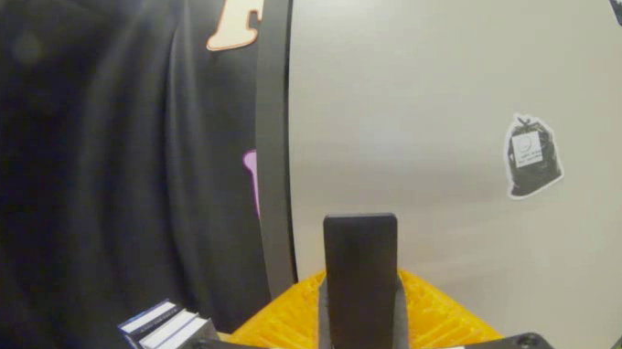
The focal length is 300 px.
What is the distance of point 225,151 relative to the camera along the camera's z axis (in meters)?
0.702

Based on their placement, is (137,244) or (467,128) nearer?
(467,128)

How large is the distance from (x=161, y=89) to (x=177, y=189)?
0.307m

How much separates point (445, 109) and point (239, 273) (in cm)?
70.5

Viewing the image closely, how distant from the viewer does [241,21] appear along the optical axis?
70.1 centimetres

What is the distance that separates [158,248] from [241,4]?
30.78 inches

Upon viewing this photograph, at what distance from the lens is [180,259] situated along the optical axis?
73.8cm

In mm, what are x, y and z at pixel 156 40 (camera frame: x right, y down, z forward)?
(-456, -408, 685)

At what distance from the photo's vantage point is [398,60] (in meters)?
0.145

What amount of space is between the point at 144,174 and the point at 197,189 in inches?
5.96

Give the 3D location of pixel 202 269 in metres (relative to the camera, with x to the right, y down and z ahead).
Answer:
(-0.297, 0.291, 0.729)

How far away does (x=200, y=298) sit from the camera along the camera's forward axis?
739 millimetres

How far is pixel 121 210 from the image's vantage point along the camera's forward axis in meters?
0.620

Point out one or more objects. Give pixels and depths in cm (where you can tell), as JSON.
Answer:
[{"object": "dark upright handle", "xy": [360, 294]}, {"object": "shoe cabinet door", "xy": [469, 111], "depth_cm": 14.3}]

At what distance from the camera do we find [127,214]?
635 millimetres

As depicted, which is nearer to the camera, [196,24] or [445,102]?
[445,102]

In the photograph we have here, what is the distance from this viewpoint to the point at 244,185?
69.6cm
